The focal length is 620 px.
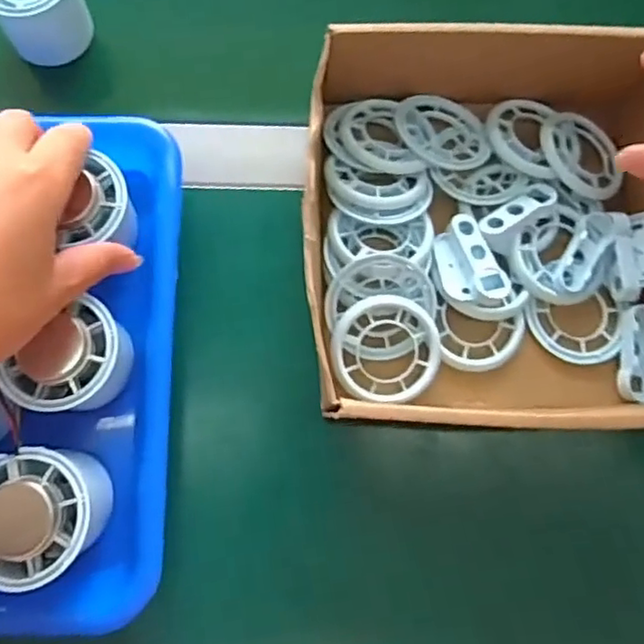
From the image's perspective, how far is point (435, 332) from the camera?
0.331 metres

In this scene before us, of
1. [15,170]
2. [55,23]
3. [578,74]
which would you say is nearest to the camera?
[15,170]

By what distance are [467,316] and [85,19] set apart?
0.954ft

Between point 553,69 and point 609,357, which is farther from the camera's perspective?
point 553,69

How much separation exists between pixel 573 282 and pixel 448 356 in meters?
0.079

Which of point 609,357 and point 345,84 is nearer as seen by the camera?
point 609,357

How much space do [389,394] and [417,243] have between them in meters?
0.082

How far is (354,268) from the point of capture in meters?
0.324

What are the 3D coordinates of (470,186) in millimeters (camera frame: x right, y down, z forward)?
(83, -80, 348)

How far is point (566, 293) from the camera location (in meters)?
0.336

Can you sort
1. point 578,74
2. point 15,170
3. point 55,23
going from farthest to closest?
point 578,74, point 55,23, point 15,170

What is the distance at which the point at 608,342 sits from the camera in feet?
1.142

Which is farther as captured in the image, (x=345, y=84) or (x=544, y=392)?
(x=345, y=84)

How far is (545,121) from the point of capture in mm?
356

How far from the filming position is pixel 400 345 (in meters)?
0.333

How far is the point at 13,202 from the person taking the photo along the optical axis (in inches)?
8.61

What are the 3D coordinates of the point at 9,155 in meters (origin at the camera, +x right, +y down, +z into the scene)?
(-0.121, -0.066, 0.228)

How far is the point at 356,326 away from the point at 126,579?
0.532 ft

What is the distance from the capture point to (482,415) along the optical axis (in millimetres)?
274

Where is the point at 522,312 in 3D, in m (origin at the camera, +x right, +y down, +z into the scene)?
(0.109, -0.009, 0.347)

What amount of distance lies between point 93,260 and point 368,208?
0.144 meters

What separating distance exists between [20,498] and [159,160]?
17.9cm

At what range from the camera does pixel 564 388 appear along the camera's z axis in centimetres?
34.4
